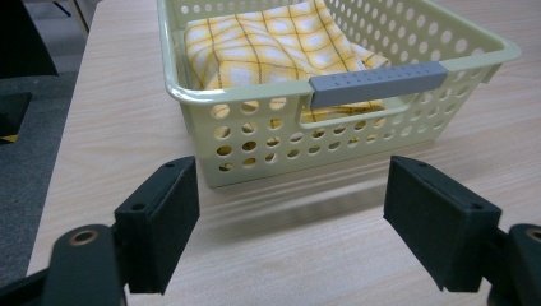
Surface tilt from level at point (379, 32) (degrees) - 87°
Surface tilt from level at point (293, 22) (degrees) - 12°
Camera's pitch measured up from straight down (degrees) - 43°
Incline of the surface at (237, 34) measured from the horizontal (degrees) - 15°
